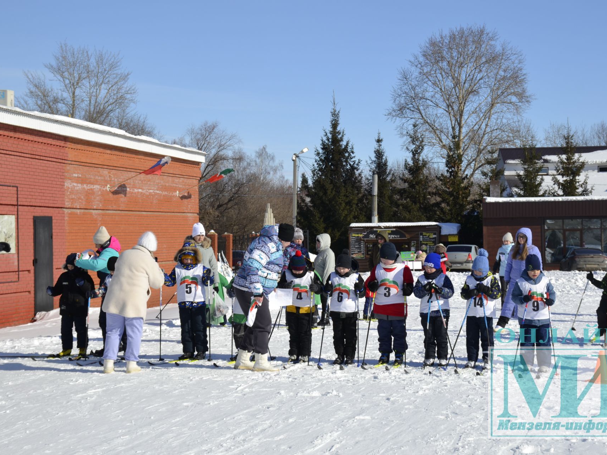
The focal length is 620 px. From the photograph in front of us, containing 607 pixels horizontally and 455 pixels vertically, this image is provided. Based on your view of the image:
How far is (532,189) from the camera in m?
40.3

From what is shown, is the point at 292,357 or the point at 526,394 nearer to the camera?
the point at 526,394

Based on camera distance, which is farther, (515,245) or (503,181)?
(503,181)

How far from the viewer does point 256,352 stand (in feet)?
24.2

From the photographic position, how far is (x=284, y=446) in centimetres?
454

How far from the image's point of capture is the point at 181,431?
4.93 m

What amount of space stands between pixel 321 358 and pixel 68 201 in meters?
9.16

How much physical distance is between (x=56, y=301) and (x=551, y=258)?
959 inches

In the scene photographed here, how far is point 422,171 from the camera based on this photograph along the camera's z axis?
144 ft

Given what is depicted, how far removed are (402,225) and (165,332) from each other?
2365 centimetres

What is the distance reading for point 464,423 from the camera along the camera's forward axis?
5.06m

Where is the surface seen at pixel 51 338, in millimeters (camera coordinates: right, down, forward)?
(-4214, 1861, 10282)

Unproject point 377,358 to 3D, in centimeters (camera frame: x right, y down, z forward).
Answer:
(100, 178, 833)

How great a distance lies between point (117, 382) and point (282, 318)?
651 cm

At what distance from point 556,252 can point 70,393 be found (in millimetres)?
28724

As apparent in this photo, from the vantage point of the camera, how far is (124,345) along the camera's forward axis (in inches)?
340

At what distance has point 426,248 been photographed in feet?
108

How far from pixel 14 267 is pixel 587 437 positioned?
39.3 ft

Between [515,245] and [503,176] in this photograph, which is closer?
[515,245]

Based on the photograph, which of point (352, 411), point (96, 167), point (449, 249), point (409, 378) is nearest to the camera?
point (352, 411)

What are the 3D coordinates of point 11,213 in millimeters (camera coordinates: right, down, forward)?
(-6210, -306, 13103)

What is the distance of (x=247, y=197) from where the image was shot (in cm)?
5375

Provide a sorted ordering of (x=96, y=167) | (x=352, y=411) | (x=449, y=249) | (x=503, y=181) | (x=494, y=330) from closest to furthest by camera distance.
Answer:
(x=352, y=411)
(x=494, y=330)
(x=96, y=167)
(x=449, y=249)
(x=503, y=181)
